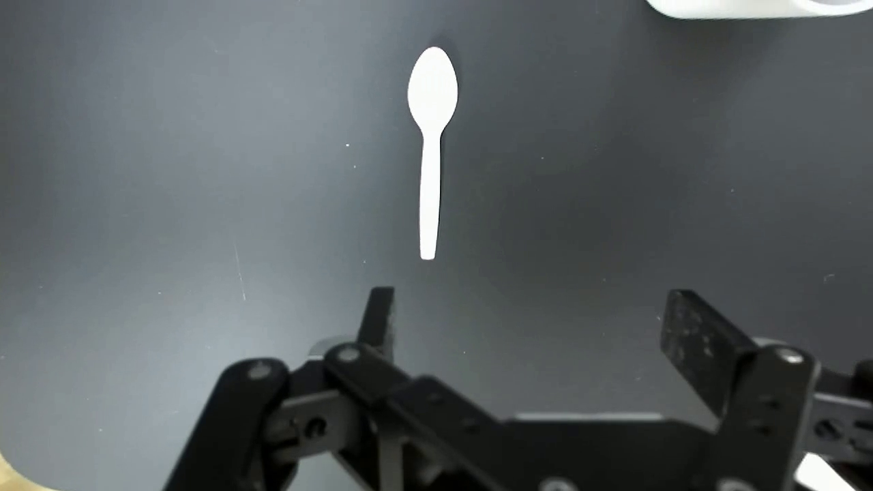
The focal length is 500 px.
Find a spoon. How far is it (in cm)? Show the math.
Position in the image: (431, 146)
Endpoints: (432, 46), (432, 259)
Span in the image = 259 - 46 = 213 px
True span ≈ 14.7 cm
Distance = focal length · true span / span in the image = 500 · 14.7 / 213 = 34.5 cm
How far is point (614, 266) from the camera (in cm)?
38.9
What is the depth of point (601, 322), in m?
0.406
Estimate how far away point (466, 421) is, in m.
0.086
